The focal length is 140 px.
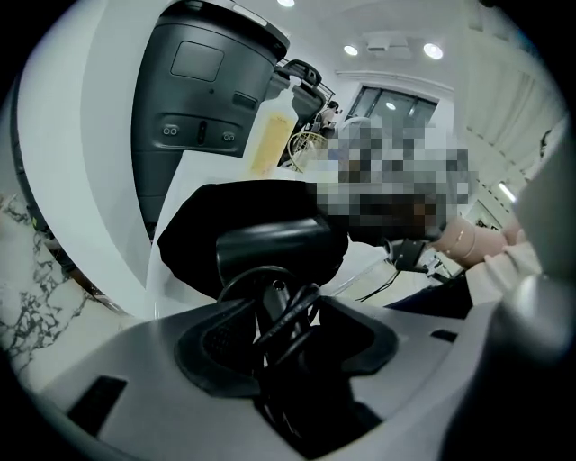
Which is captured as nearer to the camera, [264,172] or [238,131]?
[264,172]

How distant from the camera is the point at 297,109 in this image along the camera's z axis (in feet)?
2.707

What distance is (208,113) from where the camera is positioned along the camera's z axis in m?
0.357

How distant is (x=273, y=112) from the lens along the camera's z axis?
269 millimetres

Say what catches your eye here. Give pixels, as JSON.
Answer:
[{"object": "hair dryer", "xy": [269, 248]}]

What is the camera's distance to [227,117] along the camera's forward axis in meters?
0.413

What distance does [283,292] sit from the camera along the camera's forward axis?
108 millimetres

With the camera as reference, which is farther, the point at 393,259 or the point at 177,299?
the point at 393,259

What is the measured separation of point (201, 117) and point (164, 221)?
18.30 inches

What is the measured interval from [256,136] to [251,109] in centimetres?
30.9

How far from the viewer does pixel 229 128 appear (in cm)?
45.1

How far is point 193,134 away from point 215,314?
0.591 meters

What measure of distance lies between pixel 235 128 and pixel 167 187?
0.369m

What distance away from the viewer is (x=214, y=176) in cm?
31.8

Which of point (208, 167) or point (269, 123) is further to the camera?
point (208, 167)

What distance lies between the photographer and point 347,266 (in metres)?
0.254

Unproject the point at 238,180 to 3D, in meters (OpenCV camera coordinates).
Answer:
(-0.142, -0.141, 0.362)

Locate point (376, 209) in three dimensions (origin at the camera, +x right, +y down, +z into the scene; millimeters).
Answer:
(85, -20, 118)
